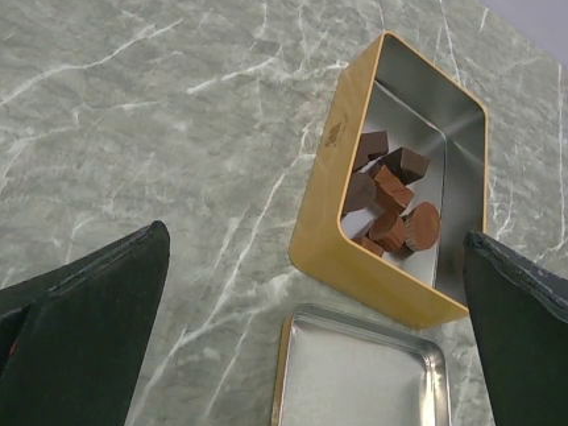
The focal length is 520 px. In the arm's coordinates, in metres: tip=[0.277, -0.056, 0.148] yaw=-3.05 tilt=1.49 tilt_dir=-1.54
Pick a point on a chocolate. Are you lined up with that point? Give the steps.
Chocolate: pixel (405, 162)
Where the gripper would land if it went straight down: (150, 344)
Gap right in the picture ≈ 0.142 m
Gap up in the picture ≈ 0.148 m
Picture right, in the arm's axes = (cos(yaw), sin(yaw)) = (cos(-3.05), sin(-3.05)) = (-0.996, -0.091)
Picture up, in the arm's axes = (-sin(yaw), cos(yaw)) = (0.091, -0.996)
Move = gap right · picture right + gap up · picture up = 0.142 · (-0.996, -0.091) + 0.148 · (0.091, -0.996) = (-0.128, -0.160) m
New position = tip + move = (0.277, -0.056) + (-0.128, -0.160) = (0.149, -0.216) m
Length of the move = √((-0.128)² + (-0.160)²) = 0.205 m
Lined up (within 0.02 m)? 0.205 ≥ 0.02, so no
